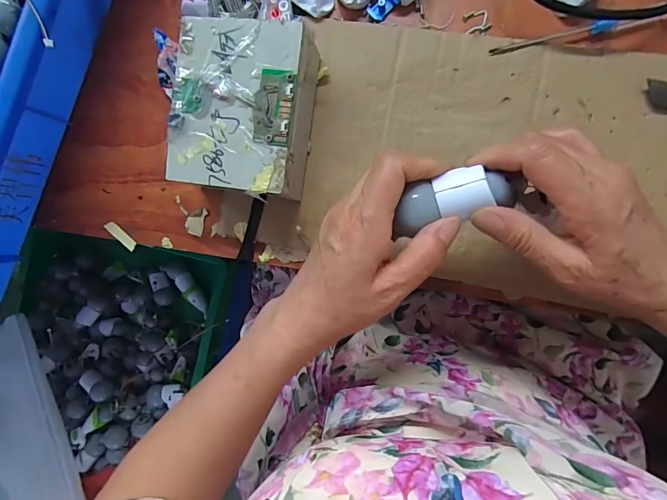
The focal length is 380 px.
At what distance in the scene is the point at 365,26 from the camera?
31.6 cm

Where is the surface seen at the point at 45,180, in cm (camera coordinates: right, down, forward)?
(-27.7, -6.8, 36.1)

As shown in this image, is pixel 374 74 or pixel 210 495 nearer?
pixel 210 495

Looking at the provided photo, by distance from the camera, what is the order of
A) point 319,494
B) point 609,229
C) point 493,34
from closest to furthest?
point 319,494 → point 609,229 → point 493,34

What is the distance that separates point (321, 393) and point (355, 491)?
0.168 metres

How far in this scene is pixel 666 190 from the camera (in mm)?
286

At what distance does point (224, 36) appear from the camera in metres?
0.279

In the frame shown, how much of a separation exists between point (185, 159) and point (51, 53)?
14.1cm

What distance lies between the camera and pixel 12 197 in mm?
334

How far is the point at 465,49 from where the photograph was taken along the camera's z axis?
0.304 metres

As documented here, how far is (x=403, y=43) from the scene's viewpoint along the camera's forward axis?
31.2 cm

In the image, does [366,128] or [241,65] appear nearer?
[241,65]

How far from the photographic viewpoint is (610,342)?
0.343m

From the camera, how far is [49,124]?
1.106 feet

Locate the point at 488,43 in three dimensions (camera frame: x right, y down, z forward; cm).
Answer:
(12.1, -16.1, 30.1)

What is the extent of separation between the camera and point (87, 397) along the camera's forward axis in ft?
2.129

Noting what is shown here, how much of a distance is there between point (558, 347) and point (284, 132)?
293 mm

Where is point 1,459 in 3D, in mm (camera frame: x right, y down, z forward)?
(-615, 388, 699)

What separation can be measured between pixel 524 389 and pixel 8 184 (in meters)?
0.467

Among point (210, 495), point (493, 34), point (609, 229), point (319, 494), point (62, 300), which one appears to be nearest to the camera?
point (319, 494)

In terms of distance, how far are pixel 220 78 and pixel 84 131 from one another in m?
0.175

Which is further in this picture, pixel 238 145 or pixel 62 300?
pixel 62 300

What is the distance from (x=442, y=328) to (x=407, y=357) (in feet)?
0.230
